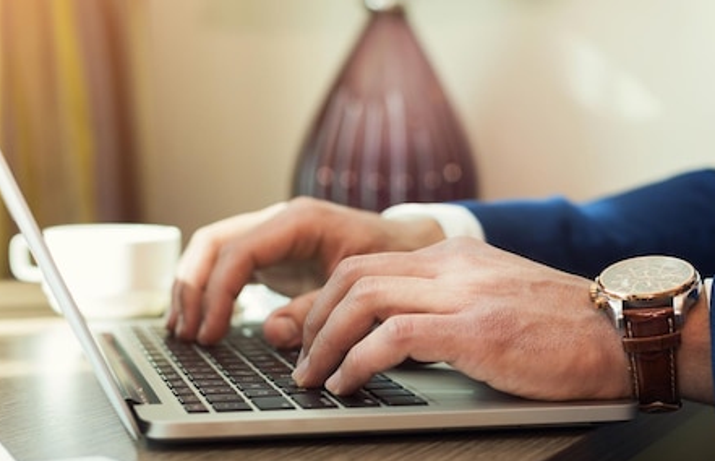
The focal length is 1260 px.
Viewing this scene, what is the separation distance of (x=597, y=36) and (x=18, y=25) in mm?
722

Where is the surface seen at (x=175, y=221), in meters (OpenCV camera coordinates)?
(-0.27, -0.01, 1.88)

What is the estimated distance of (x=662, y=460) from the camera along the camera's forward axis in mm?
747

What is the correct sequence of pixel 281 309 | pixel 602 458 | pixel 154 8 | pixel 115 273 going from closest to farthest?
pixel 602 458, pixel 281 309, pixel 115 273, pixel 154 8

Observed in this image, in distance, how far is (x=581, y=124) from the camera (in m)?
1.62

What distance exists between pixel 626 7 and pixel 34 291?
2.65ft

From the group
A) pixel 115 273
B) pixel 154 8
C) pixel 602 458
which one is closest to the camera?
pixel 602 458

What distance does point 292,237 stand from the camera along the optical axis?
92 centimetres

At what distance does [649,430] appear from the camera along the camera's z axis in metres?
0.68

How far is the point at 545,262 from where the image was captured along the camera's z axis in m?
1.08

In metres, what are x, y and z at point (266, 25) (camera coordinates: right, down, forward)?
(-0.13, -0.30, 1.83)

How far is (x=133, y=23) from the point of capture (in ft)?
5.63

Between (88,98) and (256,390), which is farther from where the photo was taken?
(88,98)

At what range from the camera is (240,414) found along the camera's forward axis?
60cm

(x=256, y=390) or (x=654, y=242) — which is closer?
(x=256, y=390)

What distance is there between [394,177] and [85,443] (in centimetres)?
91

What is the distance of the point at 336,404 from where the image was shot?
0.63 metres

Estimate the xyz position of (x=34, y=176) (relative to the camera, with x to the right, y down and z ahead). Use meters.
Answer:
(-0.40, -0.07, 1.58)

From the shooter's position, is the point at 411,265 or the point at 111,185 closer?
the point at 411,265

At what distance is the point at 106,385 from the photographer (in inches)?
24.3

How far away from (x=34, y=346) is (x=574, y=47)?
927mm

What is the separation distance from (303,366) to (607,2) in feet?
3.34

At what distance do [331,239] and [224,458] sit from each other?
388 millimetres
